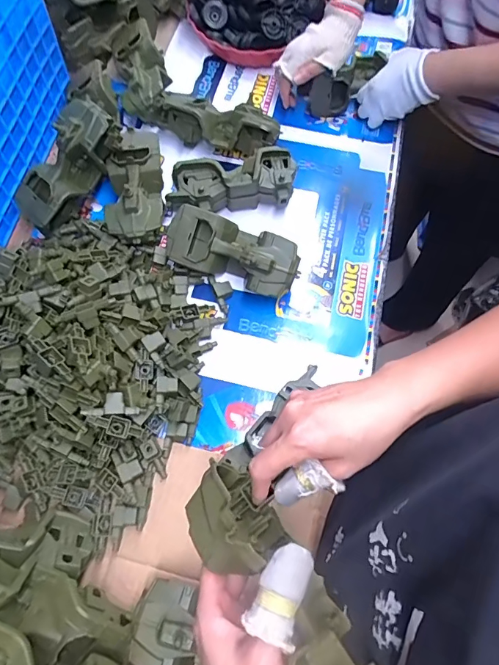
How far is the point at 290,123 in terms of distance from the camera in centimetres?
71.3

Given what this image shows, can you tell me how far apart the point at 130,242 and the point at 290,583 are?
1.521 feet

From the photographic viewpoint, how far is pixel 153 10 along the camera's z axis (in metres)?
0.75

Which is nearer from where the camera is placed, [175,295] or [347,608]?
[347,608]

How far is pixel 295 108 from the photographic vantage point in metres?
0.71

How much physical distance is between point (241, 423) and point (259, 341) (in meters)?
0.11

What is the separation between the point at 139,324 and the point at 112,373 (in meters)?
0.09

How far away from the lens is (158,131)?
0.69 metres

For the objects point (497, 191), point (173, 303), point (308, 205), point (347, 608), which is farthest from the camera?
point (497, 191)

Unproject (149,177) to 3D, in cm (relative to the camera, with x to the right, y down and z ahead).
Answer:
(-14.4, -22.2, 61.6)

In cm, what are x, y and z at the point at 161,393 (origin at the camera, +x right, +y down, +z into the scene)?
(-10.2, 7.0, 49.9)

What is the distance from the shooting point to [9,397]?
1.580 feet

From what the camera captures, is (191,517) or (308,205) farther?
(308,205)

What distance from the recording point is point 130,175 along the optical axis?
1.995 ft

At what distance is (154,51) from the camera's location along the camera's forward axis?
694 mm

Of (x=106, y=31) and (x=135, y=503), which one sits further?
(x=106, y=31)

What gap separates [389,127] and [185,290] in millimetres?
434

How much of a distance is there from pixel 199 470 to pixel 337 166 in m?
0.51

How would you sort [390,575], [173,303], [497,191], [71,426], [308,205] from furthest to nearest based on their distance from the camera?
[497,191]
[308,205]
[173,303]
[71,426]
[390,575]

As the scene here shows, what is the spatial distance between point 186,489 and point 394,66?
2.140 ft

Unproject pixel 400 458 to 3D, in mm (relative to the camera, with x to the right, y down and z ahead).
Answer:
(113, 94, 321)

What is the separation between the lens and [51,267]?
512 millimetres

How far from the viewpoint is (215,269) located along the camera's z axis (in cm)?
58.4
